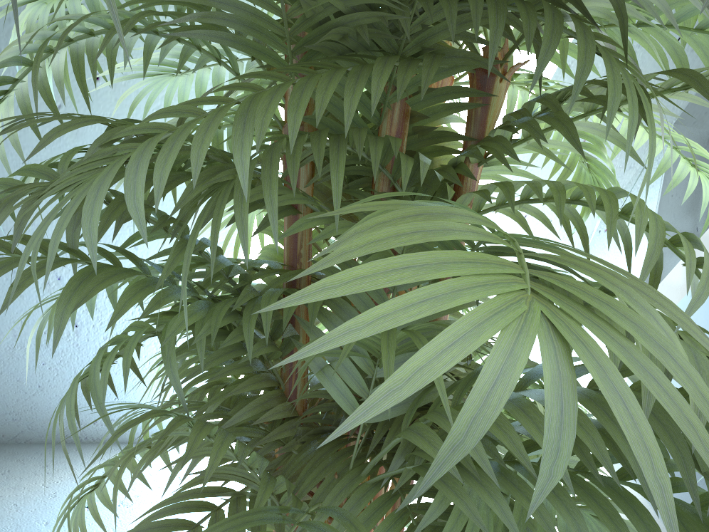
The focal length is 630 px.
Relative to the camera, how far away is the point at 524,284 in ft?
0.79

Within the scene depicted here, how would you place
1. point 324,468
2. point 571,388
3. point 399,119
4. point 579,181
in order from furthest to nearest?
point 579,181, point 399,119, point 324,468, point 571,388

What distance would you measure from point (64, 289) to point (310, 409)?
28 centimetres

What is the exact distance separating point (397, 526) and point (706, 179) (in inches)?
25.1

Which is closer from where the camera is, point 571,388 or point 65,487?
point 571,388

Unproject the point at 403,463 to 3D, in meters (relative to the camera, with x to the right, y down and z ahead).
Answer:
(0.04, 0.16, 0.52)

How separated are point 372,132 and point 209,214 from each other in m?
0.19

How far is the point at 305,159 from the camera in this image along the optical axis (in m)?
0.60

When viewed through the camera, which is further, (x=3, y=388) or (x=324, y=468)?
(x=3, y=388)

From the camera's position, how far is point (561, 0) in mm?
501

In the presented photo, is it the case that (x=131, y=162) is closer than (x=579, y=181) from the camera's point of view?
Yes

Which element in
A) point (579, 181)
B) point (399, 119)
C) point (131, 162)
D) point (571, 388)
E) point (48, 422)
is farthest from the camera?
point (48, 422)

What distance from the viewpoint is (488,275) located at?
231 mm

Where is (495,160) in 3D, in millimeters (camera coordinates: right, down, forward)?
(141, -105, 632)

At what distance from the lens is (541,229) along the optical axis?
2.00m

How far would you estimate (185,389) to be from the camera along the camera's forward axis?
630 millimetres

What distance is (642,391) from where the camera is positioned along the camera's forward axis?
35 cm

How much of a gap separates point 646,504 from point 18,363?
1926 mm

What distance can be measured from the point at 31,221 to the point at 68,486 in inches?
75.8

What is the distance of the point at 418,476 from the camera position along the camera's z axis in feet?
1.76

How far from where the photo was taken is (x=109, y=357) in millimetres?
502

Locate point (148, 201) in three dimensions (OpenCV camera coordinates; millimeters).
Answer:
(-169, -52, 517)

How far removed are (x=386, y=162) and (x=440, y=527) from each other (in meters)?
0.31
